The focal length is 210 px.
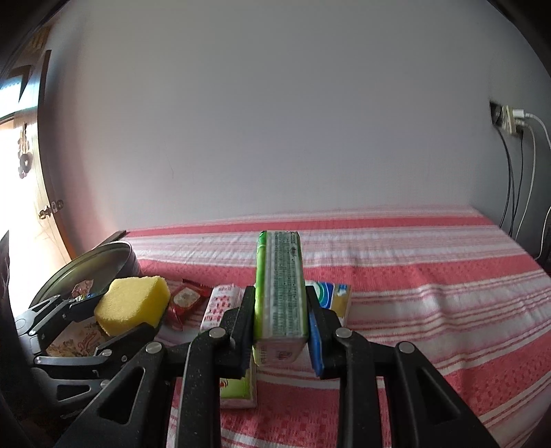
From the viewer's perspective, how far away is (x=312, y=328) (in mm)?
83

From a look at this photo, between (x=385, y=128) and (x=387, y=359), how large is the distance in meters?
0.449

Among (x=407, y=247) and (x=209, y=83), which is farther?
(x=209, y=83)

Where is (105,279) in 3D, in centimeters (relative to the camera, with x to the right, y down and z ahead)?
(-33.5, 8.2, 30.6)

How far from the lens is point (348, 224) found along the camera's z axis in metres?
0.391

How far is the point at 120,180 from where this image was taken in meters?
0.540

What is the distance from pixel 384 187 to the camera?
423 mm

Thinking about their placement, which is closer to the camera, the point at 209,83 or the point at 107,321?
the point at 107,321

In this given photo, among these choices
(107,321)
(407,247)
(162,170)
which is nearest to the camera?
(107,321)

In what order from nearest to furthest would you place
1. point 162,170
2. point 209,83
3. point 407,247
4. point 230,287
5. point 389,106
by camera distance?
point 230,287 < point 407,247 < point 389,106 < point 209,83 < point 162,170

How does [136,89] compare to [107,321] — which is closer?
[107,321]

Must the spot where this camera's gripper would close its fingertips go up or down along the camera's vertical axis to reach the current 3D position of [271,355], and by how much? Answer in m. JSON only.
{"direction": "down", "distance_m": 0.022}

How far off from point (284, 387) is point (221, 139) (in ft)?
1.568

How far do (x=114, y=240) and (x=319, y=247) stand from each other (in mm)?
627

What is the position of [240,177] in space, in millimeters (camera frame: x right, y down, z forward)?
(-86, -138, 476)

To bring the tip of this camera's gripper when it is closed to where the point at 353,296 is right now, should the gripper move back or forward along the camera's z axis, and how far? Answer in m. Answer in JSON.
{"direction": "forward", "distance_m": 0.093}

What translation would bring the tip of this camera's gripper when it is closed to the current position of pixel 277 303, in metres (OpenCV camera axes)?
(-0.001, -0.006, -0.035)

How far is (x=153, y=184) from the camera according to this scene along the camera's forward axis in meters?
0.526

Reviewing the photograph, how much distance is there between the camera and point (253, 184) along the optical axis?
1.570 ft

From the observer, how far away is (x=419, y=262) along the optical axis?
0.248 m

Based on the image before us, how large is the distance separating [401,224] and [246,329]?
37.4 centimetres

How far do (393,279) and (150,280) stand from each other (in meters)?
0.264

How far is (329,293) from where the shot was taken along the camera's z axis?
0.199 m

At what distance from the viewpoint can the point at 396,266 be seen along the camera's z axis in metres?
0.252

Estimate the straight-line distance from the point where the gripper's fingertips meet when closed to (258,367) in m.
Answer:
0.086

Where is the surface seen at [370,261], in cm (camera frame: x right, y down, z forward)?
(12.8, 3.4, 27.3)

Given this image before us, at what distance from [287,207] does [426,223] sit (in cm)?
31.0
